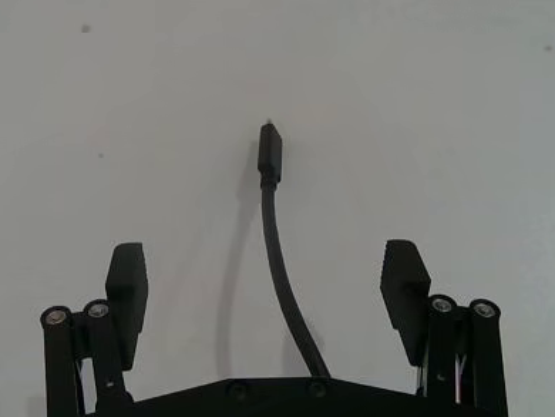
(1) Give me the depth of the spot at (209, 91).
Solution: Approximately 31.2 cm
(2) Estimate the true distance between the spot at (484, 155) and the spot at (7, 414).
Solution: Approximately 26.6 cm
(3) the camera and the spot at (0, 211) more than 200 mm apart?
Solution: Yes
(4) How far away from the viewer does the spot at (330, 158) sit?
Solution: Approximately 28.7 cm
